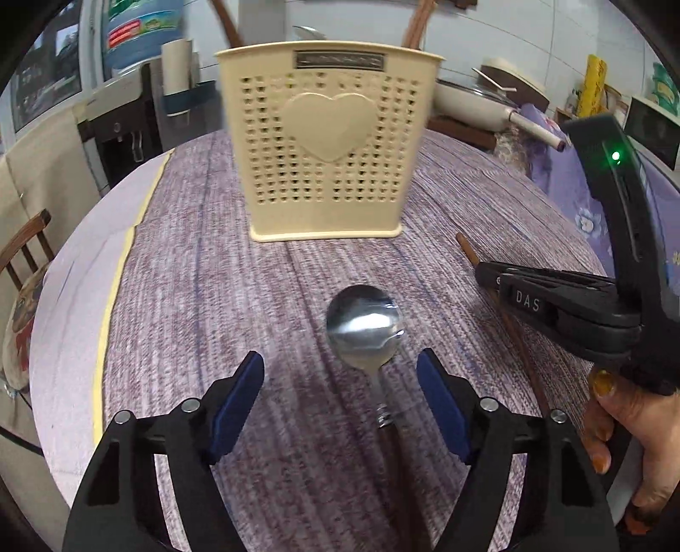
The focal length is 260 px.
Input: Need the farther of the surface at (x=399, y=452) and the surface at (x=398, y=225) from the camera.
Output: the surface at (x=398, y=225)
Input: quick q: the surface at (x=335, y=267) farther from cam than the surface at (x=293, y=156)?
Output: yes
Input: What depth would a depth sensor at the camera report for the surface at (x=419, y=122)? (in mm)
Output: roughly 143 millimeters
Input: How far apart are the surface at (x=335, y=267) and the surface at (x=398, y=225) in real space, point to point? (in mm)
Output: roughly 73 millimeters
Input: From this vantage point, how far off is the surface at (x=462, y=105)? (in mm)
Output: roughly 538 millimeters
